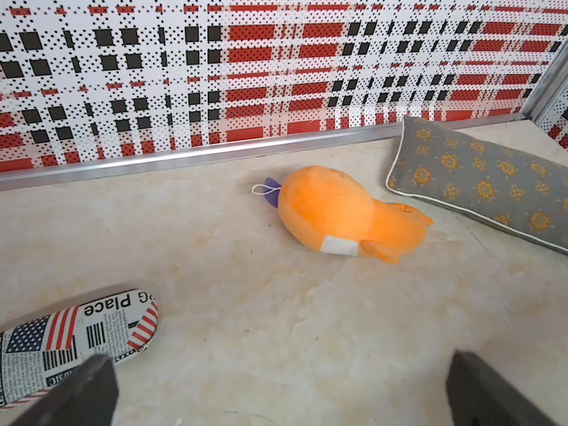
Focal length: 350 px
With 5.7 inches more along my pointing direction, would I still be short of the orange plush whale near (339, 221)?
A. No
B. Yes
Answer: B.
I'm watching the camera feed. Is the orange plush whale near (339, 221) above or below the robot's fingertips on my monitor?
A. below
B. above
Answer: B.
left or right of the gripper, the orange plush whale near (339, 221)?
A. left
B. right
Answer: B.
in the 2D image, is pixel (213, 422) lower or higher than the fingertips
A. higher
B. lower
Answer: B.
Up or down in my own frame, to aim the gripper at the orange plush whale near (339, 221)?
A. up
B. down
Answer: B.
